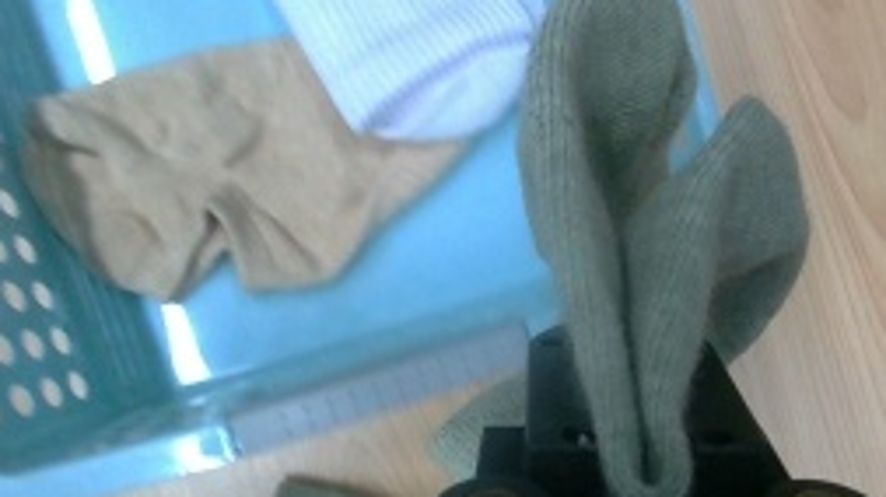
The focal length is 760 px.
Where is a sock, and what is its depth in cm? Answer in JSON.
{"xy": [197, 162], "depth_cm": 25.3}
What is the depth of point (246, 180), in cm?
25.8
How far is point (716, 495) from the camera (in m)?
0.079
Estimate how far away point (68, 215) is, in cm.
24.6
